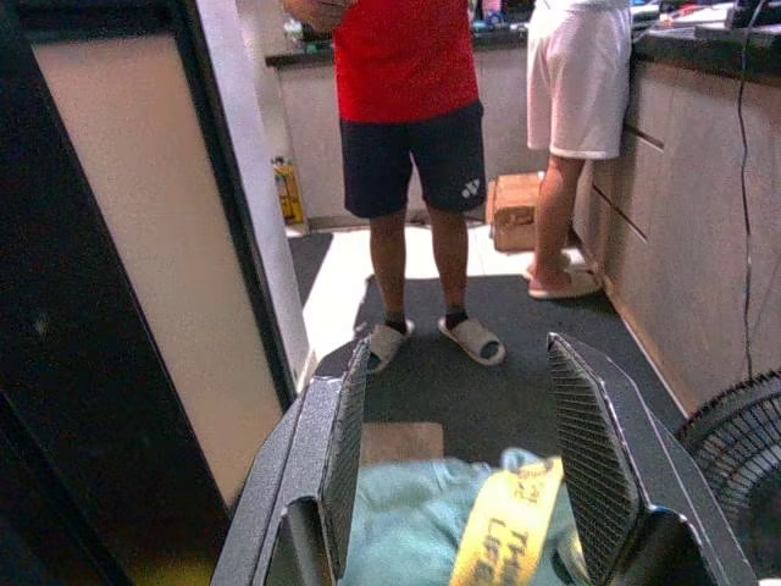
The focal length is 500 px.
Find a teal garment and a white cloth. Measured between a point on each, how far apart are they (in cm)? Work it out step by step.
Teal garment: at (408, 518), depth ≈ 24.6 cm
White cloth: at (579, 37), depth ≈ 129.9 cm
Difference in the image plane ≈ 92.9 cm
Depth difference = 129.9 − 24.6 = 105.3 cm
Straight-line distance = √(difference in the image plane² + depth difference²) = √(92.9² + 105.3²) = 140.4 cm
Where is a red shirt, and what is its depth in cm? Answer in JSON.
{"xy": [405, 61], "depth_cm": 105.1}
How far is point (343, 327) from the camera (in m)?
1.58
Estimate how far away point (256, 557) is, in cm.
6.3
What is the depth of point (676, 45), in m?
1.10
